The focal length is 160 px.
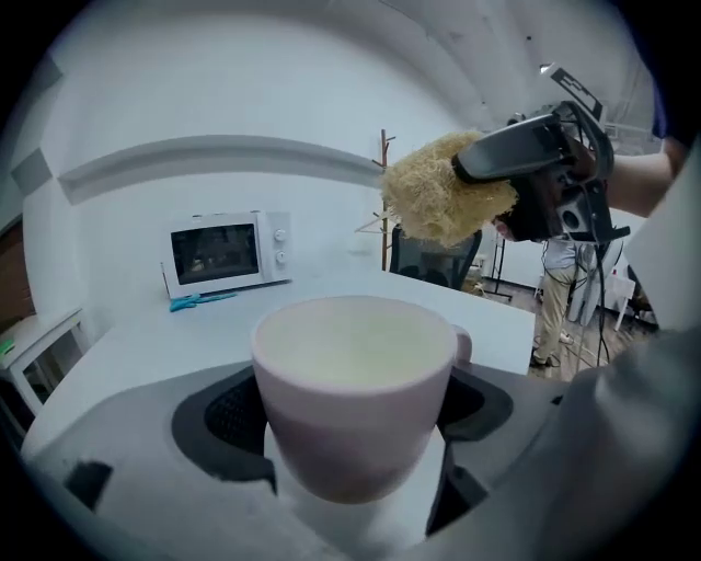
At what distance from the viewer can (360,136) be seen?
948 millimetres

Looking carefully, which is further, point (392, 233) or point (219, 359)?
point (392, 233)

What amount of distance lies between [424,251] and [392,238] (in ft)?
0.811

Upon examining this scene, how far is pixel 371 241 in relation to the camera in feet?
4.484

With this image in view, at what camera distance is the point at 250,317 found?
1.083 feet

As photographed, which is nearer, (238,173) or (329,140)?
(238,173)

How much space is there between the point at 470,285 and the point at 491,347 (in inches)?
102.03

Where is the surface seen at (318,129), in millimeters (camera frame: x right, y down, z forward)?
(-198, -903, 790)

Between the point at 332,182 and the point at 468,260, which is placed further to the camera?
the point at 332,182

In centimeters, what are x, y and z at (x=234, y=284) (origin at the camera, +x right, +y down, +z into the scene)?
(-37.1, 1.8, 46.7)

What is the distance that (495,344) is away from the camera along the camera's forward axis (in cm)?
21.7

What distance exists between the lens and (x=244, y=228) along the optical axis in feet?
1.476

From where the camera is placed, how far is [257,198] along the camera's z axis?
32.78 inches

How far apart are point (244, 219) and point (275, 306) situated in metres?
0.292

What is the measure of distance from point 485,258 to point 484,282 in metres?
0.491

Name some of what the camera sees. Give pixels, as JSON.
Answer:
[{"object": "cream cup", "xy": [356, 384]}]

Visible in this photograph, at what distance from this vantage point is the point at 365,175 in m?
1.189

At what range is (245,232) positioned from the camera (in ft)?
1.491
